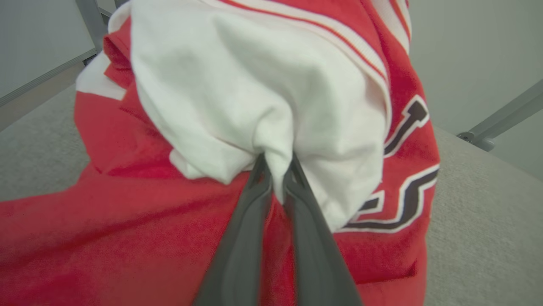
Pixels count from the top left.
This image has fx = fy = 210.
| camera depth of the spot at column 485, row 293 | 0.115 m. |
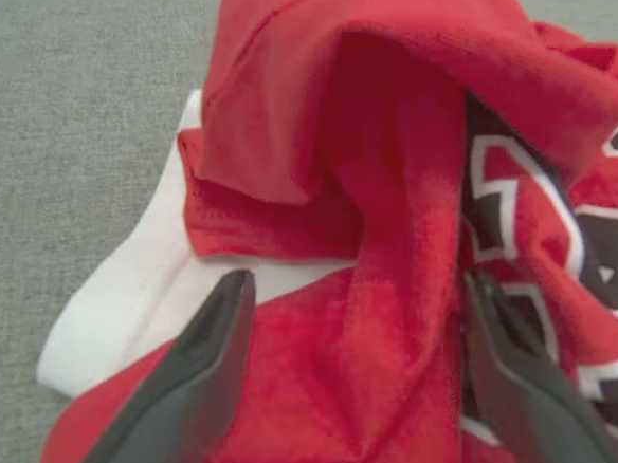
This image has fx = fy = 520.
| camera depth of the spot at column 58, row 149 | 0.162 m. |
